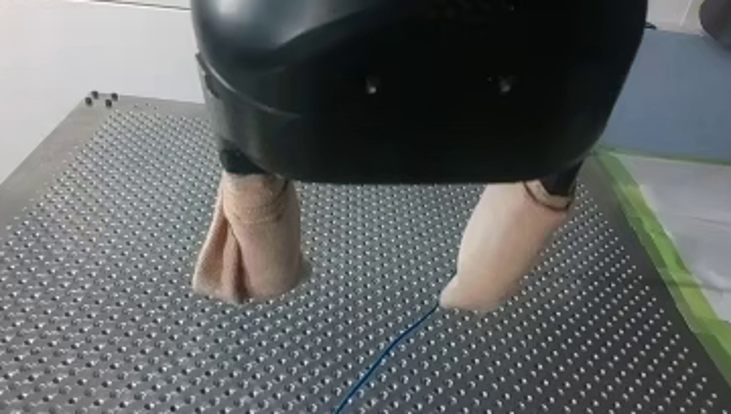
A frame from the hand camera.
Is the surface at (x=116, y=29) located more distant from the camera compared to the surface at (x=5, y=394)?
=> Yes.
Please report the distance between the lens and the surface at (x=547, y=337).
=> 24.2in.
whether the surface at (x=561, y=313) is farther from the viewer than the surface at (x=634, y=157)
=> No.
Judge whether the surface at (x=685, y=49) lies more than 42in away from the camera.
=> Yes.
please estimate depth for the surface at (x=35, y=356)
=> 20.2in.
